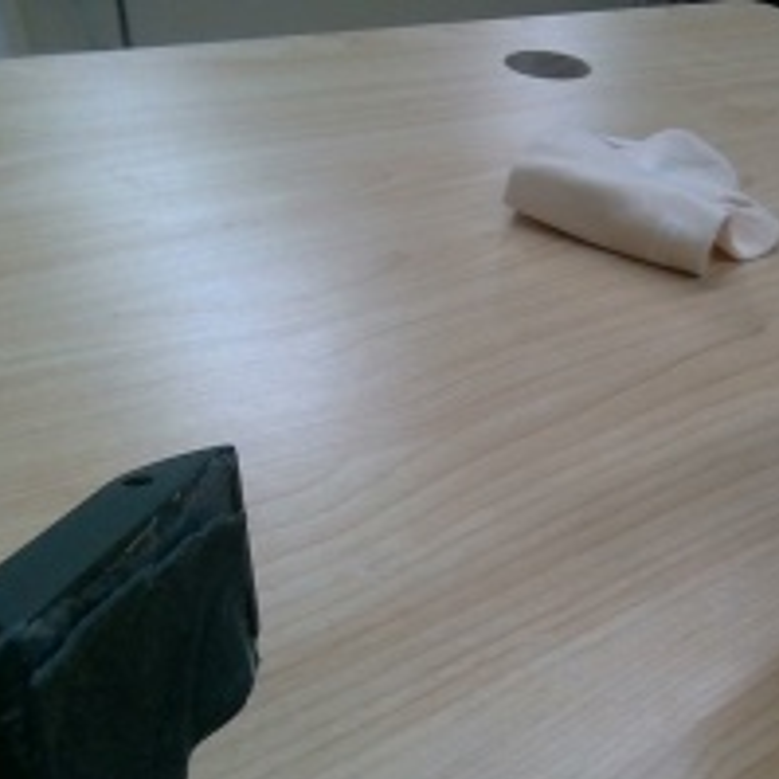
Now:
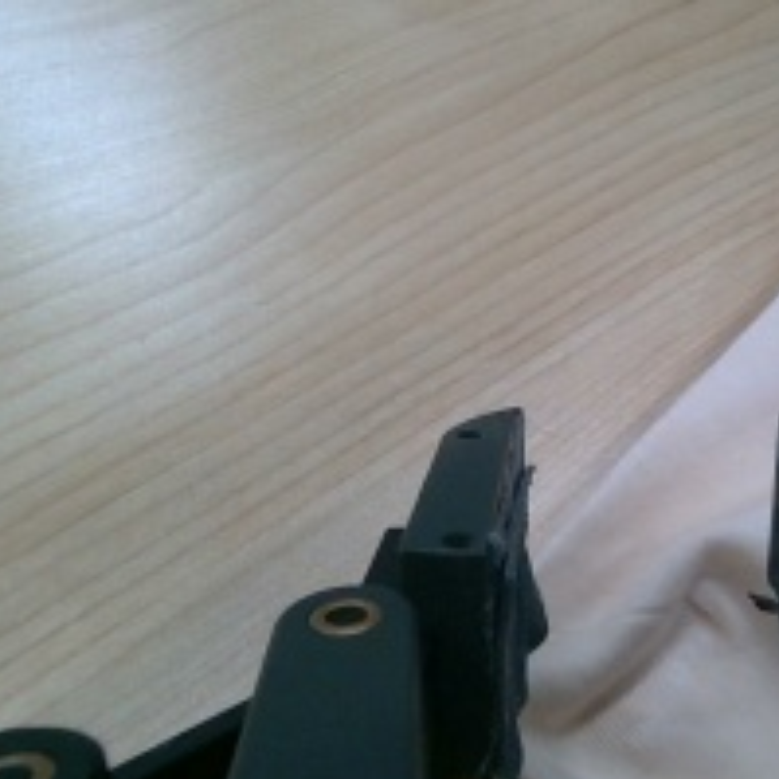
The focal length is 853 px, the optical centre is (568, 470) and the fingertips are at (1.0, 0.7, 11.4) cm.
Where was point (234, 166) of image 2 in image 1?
[365, 452]
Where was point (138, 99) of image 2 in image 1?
[305, 393]
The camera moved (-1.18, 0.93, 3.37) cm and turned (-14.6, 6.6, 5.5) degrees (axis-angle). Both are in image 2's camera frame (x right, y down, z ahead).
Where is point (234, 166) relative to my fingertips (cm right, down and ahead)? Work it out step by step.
Match in image 1: (365, 452)
Lens distortion: small
Corrected for the turn = (365, 452) rotated by (14.6, -6.6, -5.5) degrees = (236, 250)
Shift in y = 250 − 166 = 84 px
Pixels from centre = 250 − 470 = -220 px
Depth = (focal length × move down − pixels from centre × move ahead) ÷ shift = (853 × 0.93 − (-220) × 3.37) ÷ 84 = (793.29 − (-741.4)) ÷ 84 = 1534.69 ÷ 84 = 18.3 cm
Right of the camera = (x − centre x) × depth ÷ focal length = (234 − 568) × 18.3 ÷ 853 = -7.2 cm
Down from the camera = (y − centre y) × depth ÷ focal length = (166 − 470) × 18.3 ÷ 853 = -6.5 cm
From the fingertips = (right, down, depth) − fingertips = (-7.2, -6.5, 18.3) − (1.0, 0.7, 11.4) = (-8.2, -7.2, 6.9) cm
Is that point where the fingertips would close? no
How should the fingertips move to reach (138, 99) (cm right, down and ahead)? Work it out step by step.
Match in image 1: (305, 393)
Lens distortion: small
Corrected for the turn = (305, 393) rotated by (14.6, -6.6, -5.5) degrees = (156, 189)
Shift in y = 189 − 99 = 90 px
Pixels from centre = 189 − 470 = -281 px
Depth = (focal length × move down − pixels from centre × move ahead) ÷ shift = (853 × 0.93 − (-281) × 3.37) ÷ 90 = (793.29 − (-946.97)) ÷ 90 = 1740.26 ÷ 90 = 19.3 cm
Right of the camera = (x − centre x) × depth ÷ focal length = (138 − 568) × 19.3 ÷ 853 = -9.7 cm
Down from the camera = (y − centre y) × depth ÷ focal length = (99 − 470) × 19.3 ÷ 853 = -8.4 cm
From the fingertips = (right, down, depth) − fingertips = (-9.7, -8.4, 19.3) − (1.0, 0.7, 11.4) = (-10.7, -9.1, 7.9) cm
Is that point where the fingertips would close? no
